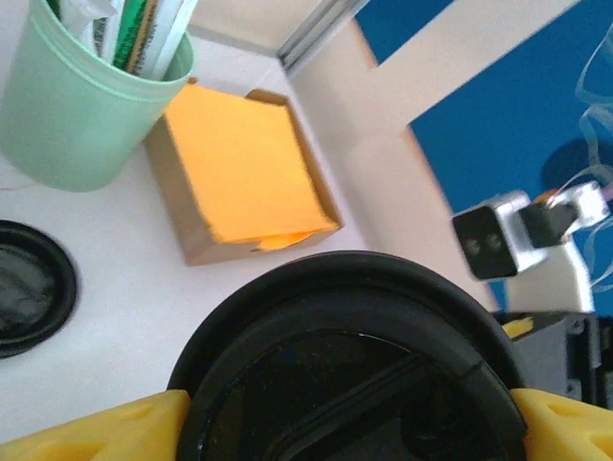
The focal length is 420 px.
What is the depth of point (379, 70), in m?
0.695
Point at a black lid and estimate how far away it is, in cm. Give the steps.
Location: (38, 288)
Opposite edges: (38, 231), (38, 342)
Span in the image = 342 - 231 = 111 px
True span: about 7.9 cm
Distance from the camera = focal length * true span / span in the image = 420 * 7.9 / 111 = 29.9 cm
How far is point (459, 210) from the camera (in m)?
0.655
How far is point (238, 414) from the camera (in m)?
0.085
